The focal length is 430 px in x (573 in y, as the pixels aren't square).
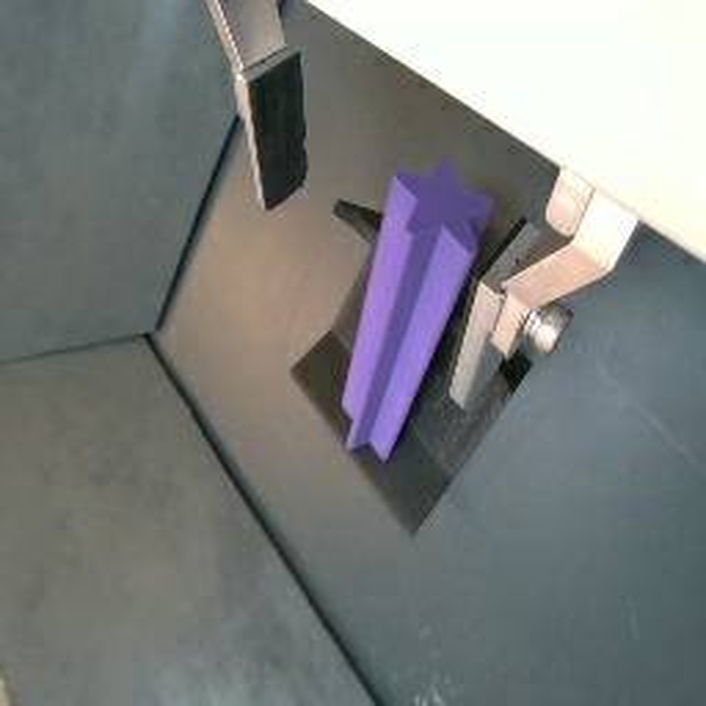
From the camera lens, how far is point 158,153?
0.359 metres

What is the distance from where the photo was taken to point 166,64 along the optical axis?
333mm

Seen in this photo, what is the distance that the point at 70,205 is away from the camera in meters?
0.369

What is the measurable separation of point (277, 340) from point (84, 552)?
8.42 inches

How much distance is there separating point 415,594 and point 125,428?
284 mm

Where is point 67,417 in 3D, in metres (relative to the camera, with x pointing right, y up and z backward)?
(-0.263, -0.046, -0.405)

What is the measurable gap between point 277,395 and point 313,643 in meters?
0.153

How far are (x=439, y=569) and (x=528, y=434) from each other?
0.321ft

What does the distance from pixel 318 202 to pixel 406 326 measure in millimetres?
152

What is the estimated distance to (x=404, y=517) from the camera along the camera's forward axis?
27.6cm

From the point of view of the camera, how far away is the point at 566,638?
0.268 meters

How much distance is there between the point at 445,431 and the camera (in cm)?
28.8

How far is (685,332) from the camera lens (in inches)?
8.90

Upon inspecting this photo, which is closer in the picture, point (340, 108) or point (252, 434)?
point (340, 108)

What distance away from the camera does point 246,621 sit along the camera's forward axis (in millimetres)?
348

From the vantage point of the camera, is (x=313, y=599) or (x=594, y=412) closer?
(x=594, y=412)

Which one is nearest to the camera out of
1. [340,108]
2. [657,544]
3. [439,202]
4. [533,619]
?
[439,202]

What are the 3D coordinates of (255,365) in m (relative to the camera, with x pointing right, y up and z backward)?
(-0.078, -0.008, -0.375)

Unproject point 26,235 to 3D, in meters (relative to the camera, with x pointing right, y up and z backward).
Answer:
(-0.281, 0.077, -0.375)

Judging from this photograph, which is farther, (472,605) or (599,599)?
(472,605)

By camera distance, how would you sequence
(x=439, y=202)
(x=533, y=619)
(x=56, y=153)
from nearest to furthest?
(x=439, y=202), (x=533, y=619), (x=56, y=153)

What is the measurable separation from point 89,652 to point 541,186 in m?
0.415

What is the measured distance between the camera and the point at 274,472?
0.374 meters
